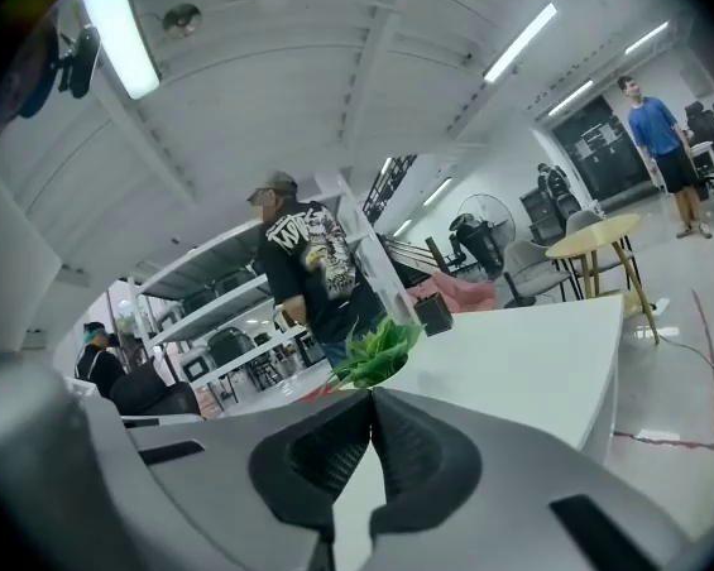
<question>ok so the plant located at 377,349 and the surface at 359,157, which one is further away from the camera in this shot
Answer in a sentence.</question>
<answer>Of the two, the plant located at 377,349 and the surface at 359,157, the farther is the surface at 359,157.</answer>
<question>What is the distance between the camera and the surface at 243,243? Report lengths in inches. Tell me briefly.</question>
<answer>The depth of the surface at 243,243 is 58.7 in.</answer>
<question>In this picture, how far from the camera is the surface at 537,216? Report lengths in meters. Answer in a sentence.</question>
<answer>The z-distance from the camera to the surface at 537,216 is 2.741 m.</answer>
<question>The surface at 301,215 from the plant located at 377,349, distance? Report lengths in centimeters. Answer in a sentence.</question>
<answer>The surface at 301,215 and the plant located at 377,349 are 66.9 cm apart.</answer>
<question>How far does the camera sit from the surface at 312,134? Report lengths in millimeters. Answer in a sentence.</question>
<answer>From where the picture was taken, the surface at 312,134 is about 1934 mm away.</answer>
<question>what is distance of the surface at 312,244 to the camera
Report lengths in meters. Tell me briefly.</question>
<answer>The surface at 312,244 sits 0.747 m from the camera.</answer>
